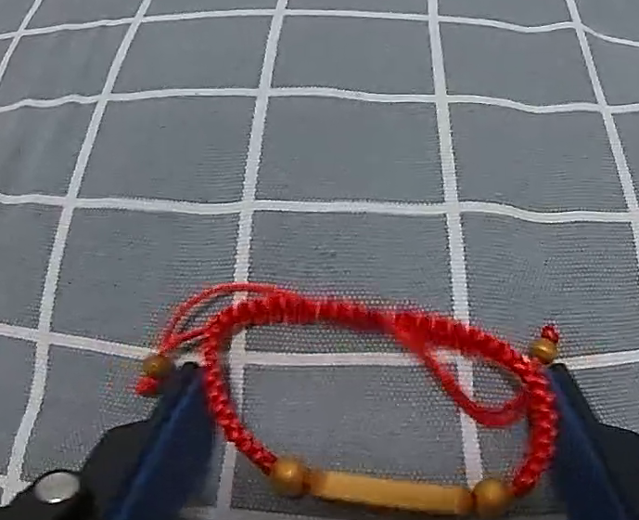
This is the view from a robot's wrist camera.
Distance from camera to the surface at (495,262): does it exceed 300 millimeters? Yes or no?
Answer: No
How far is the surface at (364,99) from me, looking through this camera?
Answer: It's roughly 150 millimeters from the lens.
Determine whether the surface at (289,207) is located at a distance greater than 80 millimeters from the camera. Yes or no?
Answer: Yes
